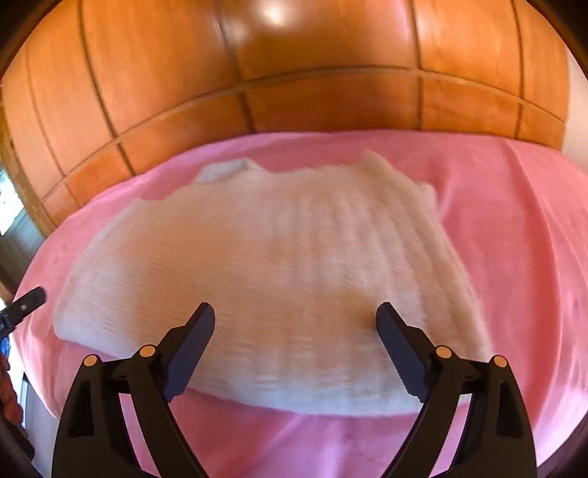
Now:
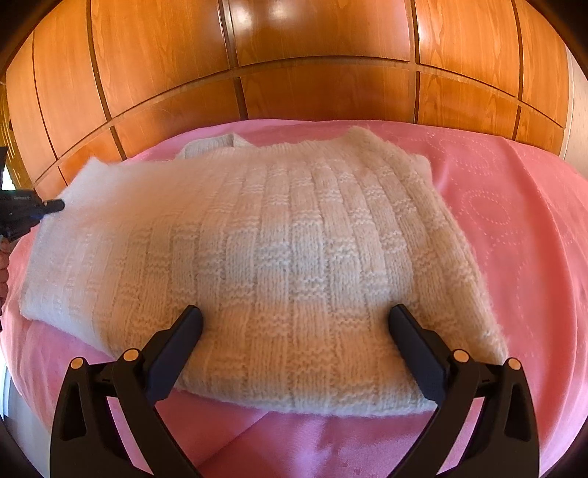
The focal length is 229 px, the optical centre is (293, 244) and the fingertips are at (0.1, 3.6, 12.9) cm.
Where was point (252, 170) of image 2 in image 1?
[272, 200]
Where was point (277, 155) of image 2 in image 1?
[294, 184]
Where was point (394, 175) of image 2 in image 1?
[404, 210]
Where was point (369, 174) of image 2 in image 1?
[383, 209]
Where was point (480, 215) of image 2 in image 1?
[482, 237]
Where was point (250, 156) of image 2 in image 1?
[268, 185]
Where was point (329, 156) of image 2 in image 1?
[346, 190]
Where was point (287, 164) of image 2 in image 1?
[305, 194]
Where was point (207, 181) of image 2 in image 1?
[230, 211]
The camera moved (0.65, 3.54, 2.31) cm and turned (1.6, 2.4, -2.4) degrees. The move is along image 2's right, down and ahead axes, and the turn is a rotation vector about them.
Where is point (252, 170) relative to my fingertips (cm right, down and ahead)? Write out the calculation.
In image 1: (272, 200)
Lens distortion: too large to triangulate
Estimated depth ≈ 17.0 cm
Right of the camera ≈ -3.2 cm
Down from the camera ≈ -5.8 cm
Offset = (right, down, depth) - fingertips = (-3.2, -5.8, 17.0) - (0.1, 3.6, 12.9) = (-3.3, -9.4, 4.1) cm
Between the fingers? no
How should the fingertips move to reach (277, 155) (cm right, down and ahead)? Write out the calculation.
In image 1: (294, 184)
Lens distortion: too large to triangulate
Estimated depth ≈ 18.6 cm
Right of the camera ≈ -1.4 cm
Down from the camera ≈ -7.7 cm
Offset = (right, down, depth) - fingertips = (-1.4, -7.7, 18.6) - (0.1, 3.6, 12.9) = (-1.5, -11.3, 5.7) cm
Between the fingers? no
